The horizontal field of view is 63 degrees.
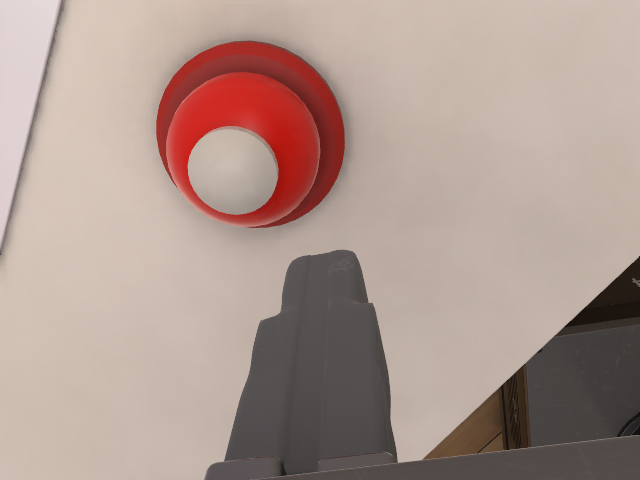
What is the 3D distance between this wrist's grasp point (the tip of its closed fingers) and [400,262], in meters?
0.104

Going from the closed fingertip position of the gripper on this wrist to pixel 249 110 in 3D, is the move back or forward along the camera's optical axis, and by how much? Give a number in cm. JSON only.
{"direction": "forward", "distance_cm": 3.1}

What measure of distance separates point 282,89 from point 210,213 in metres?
0.055

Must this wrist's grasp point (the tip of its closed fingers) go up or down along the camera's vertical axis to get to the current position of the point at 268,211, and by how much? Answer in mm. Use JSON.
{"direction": "up", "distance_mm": 23}

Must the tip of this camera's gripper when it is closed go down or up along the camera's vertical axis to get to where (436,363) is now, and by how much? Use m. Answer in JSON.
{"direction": "down", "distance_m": 0.053}

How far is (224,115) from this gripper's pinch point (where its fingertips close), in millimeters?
73

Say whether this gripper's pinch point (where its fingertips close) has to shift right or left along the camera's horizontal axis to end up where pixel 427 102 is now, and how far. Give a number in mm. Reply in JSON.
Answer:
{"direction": "right", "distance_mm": 42}

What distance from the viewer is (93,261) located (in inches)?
10.20

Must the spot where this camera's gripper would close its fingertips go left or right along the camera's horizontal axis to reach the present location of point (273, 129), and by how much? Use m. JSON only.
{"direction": "left", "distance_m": 0.019}

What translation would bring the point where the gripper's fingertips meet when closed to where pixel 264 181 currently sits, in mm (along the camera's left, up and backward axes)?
(22, 33, -30)

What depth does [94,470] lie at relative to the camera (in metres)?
0.327

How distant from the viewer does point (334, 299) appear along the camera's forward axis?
125 mm

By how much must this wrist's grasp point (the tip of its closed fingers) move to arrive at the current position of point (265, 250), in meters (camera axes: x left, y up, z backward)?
(0.029, 0.007, -0.098)

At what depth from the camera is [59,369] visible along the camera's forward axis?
0.956ft

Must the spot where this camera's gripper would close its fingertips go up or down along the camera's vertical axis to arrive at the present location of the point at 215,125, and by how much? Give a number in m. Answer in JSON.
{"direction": "up", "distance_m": 0.052}

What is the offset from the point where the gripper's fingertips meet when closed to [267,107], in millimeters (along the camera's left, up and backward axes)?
(21, 60, -34)

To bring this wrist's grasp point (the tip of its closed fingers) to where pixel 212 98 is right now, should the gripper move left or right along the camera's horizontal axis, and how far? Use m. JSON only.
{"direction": "left", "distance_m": 0.041}

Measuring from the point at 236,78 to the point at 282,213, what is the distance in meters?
0.054

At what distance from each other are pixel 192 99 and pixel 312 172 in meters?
0.052

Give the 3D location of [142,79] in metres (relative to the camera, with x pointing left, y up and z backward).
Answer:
(0.074, 0.067, -0.218)
